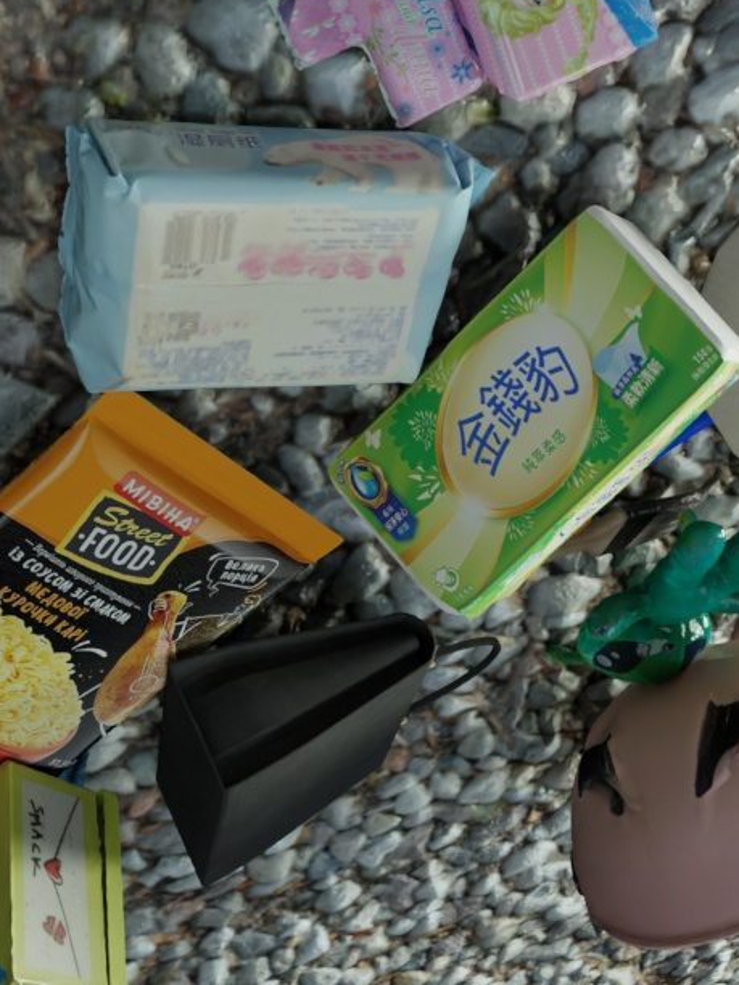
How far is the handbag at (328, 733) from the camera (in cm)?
83.5
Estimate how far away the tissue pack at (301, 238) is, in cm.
65.2
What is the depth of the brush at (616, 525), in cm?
85.6
